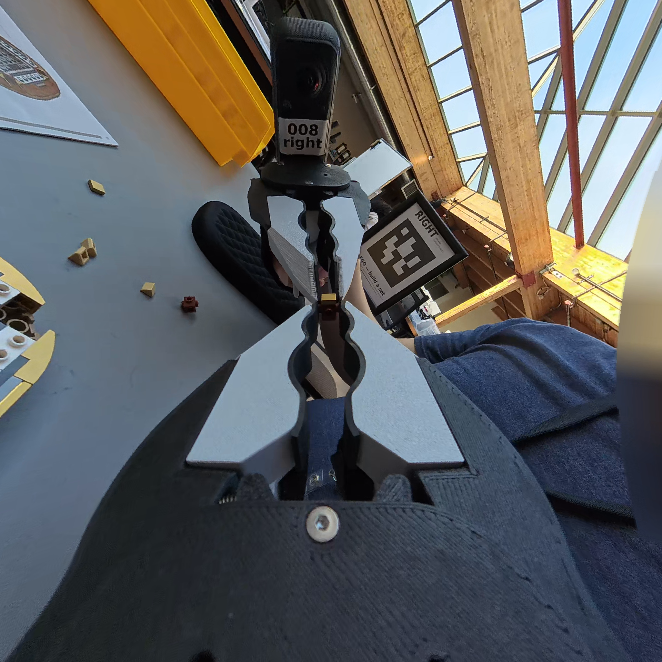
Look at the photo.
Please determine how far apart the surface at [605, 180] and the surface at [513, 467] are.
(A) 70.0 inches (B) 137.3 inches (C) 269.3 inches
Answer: C
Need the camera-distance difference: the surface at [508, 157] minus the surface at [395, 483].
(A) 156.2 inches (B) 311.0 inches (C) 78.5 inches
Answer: A
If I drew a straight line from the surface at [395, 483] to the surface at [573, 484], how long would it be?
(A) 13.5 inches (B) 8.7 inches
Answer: B
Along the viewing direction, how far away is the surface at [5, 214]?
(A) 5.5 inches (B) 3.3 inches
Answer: A
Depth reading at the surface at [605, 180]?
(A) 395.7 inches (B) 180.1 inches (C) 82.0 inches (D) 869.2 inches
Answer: B
